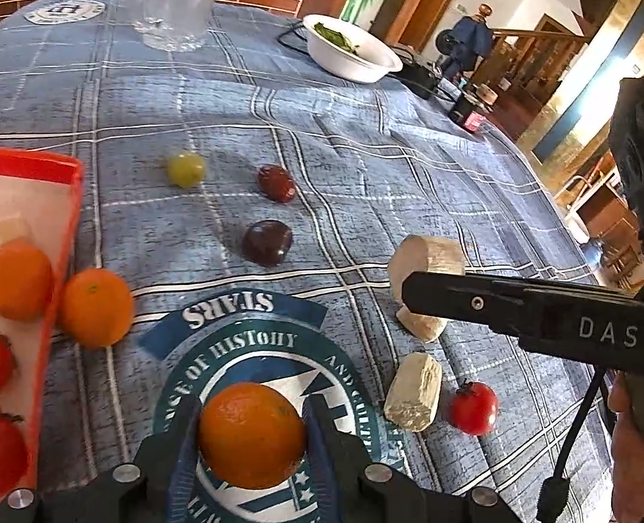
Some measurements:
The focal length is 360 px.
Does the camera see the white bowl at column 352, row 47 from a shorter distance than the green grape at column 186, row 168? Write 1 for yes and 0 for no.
0
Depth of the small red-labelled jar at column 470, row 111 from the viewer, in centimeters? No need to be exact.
About 55 cm
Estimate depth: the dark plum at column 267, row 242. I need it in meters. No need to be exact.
About 0.20 m
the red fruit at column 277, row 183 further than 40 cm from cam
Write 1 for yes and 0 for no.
0
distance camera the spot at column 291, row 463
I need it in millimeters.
About 94 mm
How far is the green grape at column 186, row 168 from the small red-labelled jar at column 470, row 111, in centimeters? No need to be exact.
About 52 cm
